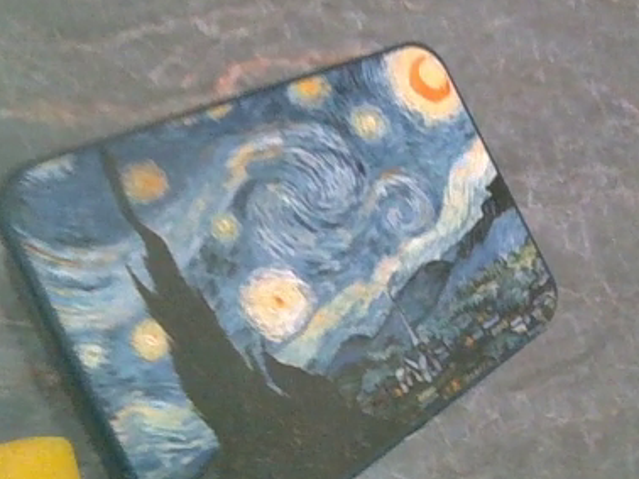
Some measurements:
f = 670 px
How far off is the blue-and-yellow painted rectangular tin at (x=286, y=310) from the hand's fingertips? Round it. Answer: 0.12 meters.
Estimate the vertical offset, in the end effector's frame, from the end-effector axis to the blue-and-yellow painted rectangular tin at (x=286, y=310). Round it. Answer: Down 0.05 meters.
